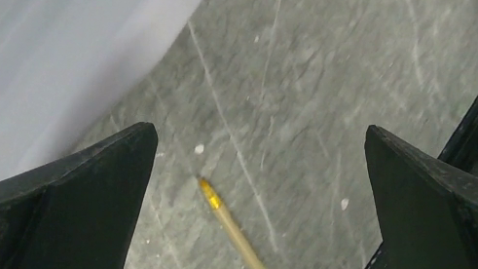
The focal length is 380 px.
Is the stick at pixel column 229, row 229 found on the right side of the jaws from the camera's view? Write 1 for yes and 0 for no. 0
How far past the fingertips, in the pointing direction, is the stick at pixel column 229, row 229 (mm)? No need to be exact. Around 27mm to go.
